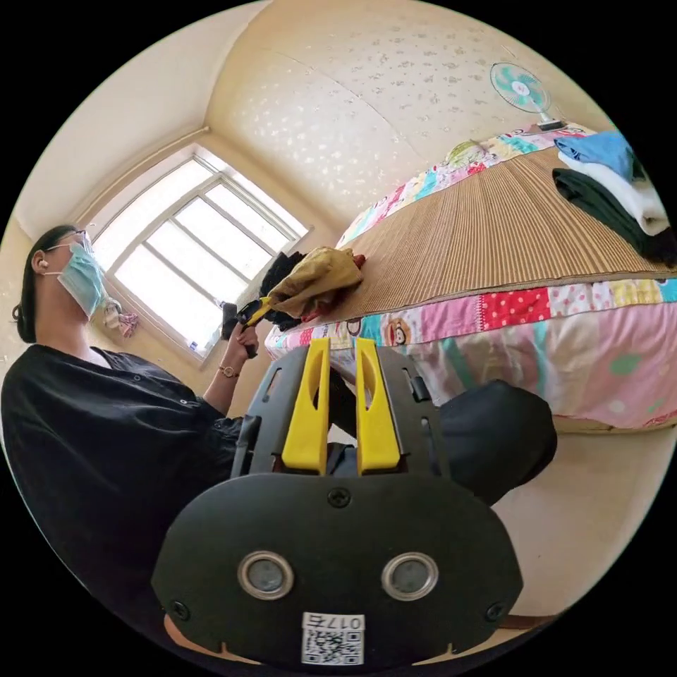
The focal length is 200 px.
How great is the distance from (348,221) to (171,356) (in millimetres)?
2349

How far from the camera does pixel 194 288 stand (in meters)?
1.641

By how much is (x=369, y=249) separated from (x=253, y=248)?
1688 millimetres

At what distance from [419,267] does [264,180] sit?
2.557 metres

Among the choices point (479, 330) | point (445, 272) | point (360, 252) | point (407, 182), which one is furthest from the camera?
point (407, 182)

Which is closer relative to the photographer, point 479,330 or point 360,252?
point 479,330

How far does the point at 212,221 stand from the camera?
1740 millimetres

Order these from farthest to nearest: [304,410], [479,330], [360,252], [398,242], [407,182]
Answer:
[407,182] > [360,252] > [398,242] > [479,330] > [304,410]

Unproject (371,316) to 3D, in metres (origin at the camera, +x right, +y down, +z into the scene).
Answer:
(0.081, -0.075, 0.496)

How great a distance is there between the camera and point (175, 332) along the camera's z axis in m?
1.517

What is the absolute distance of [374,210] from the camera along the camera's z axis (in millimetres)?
1523

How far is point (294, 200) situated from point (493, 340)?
2.620 meters

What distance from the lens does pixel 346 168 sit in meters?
1.495

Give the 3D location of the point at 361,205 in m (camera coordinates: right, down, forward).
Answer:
(0.231, -1.517, 1.823)

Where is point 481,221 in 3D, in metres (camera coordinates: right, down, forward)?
(0.369, -0.326, 0.377)

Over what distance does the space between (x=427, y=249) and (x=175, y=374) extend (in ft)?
6.661

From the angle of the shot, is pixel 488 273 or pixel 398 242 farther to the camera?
pixel 398 242

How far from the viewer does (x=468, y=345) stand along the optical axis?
297 millimetres

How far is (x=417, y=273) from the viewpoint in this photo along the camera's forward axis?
1.521 ft

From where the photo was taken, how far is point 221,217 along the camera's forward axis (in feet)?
5.893

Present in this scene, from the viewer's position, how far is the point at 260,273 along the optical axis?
6.397ft

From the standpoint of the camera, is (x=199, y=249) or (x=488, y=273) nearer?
(x=488, y=273)

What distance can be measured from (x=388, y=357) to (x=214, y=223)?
2619 millimetres
